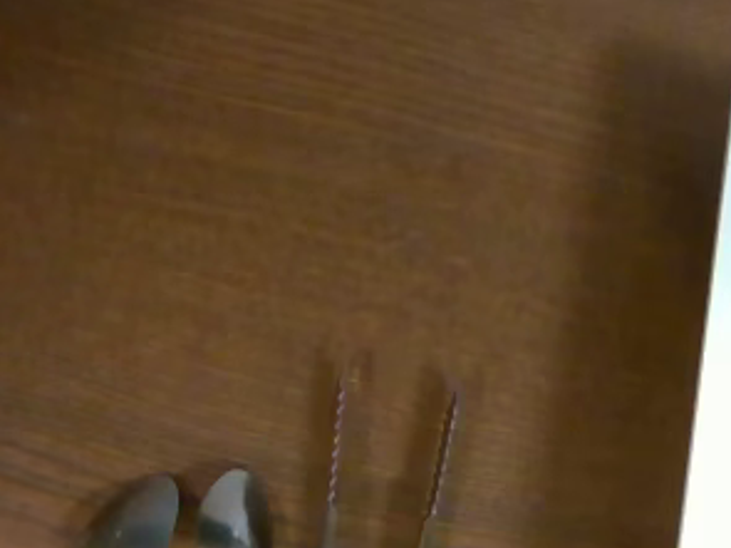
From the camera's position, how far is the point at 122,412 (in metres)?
0.296

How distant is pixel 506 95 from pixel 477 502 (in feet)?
0.531

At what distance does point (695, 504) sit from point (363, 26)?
0.732 ft

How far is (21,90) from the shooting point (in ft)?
1.076

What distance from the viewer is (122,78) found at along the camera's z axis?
12.97 inches

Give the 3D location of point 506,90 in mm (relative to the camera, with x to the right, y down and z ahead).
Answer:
(58, -74, 328)

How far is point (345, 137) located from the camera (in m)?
0.323

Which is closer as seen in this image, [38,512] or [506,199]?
[38,512]

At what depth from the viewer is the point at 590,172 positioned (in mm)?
319

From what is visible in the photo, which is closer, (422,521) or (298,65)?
(422,521)

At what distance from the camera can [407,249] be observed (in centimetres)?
31.1

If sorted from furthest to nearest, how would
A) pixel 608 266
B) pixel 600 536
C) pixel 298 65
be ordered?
pixel 298 65 > pixel 608 266 > pixel 600 536

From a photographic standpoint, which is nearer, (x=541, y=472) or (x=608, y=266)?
(x=541, y=472)

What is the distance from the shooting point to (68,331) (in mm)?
304

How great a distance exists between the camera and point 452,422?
293mm

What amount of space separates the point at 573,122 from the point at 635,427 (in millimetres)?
125

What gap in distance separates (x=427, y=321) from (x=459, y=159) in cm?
6.7

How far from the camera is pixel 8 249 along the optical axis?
312 millimetres

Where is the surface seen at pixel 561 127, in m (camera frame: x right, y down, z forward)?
(0.080, -0.059, 0.324)

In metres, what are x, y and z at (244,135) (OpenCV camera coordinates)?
(-0.045, -0.053, 0.323)

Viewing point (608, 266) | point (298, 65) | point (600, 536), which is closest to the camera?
point (600, 536)

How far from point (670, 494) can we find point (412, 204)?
0.484 ft
